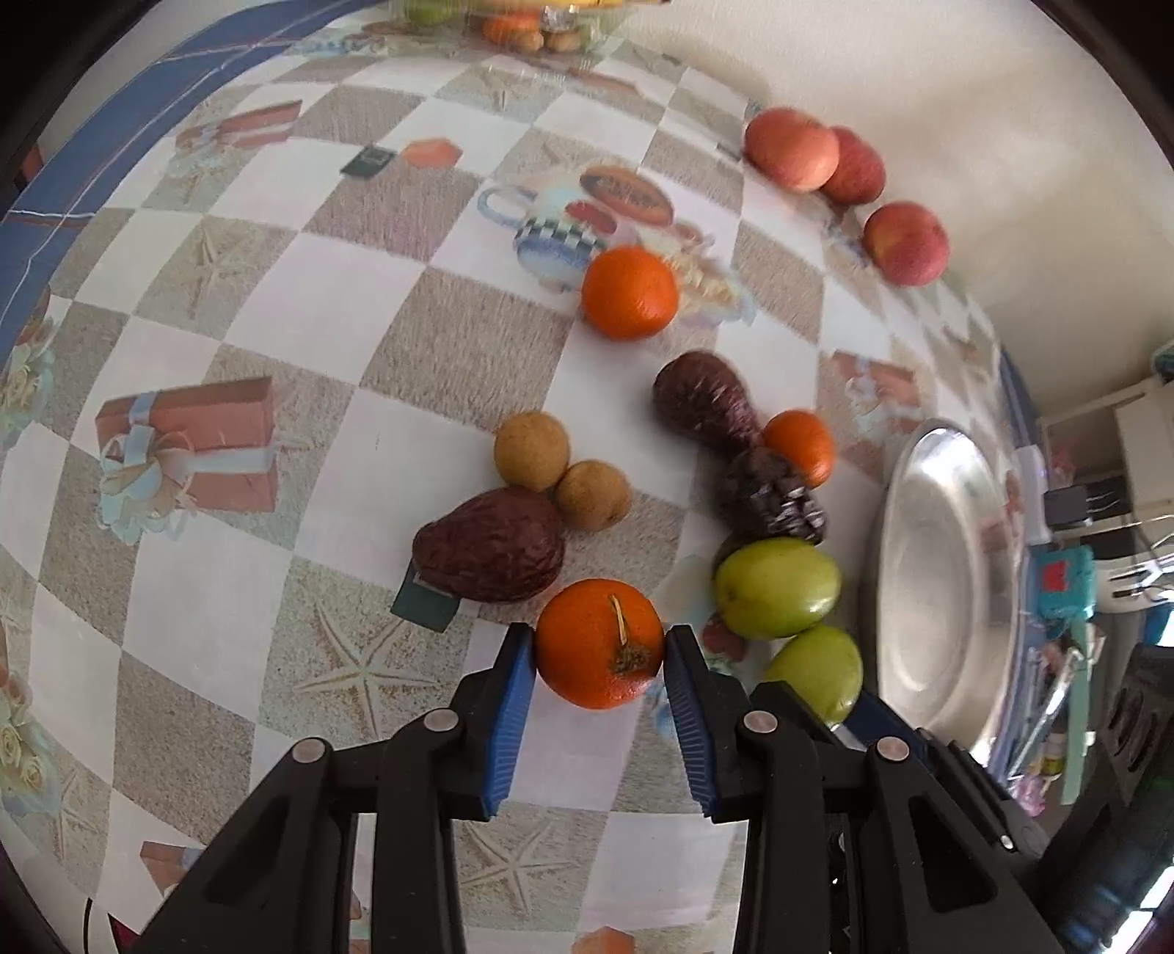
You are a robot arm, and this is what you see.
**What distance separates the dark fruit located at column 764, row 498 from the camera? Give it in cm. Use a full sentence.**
In camera coordinates, the dark fruit located at column 764, row 498 has a depth of 15.1 cm.

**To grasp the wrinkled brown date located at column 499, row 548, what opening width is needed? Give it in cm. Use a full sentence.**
To fit around the wrinkled brown date located at column 499, row 548, the fingers should spread 3.1 cm.

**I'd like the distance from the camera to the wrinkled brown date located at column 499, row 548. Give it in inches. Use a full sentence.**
The distance from the camera to the wrinkled brown date located at column 499, row 548 is 4.8 in.

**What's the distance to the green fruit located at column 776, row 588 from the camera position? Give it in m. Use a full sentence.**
Looking through the camera, the green fruit located at column 776, row 588 is about 0.147 m away.

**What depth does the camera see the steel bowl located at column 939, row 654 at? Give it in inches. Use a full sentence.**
The steel bowl located at column 939, row 654 lies at roughly 9.1 in from the camera.

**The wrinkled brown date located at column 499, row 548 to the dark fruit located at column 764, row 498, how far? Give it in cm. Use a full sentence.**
In the real scene, the wrinkled brown date located at column 499, row 548 and the dark fruit located at column 764, row 498 are separated by 9.2 cm, point to point.

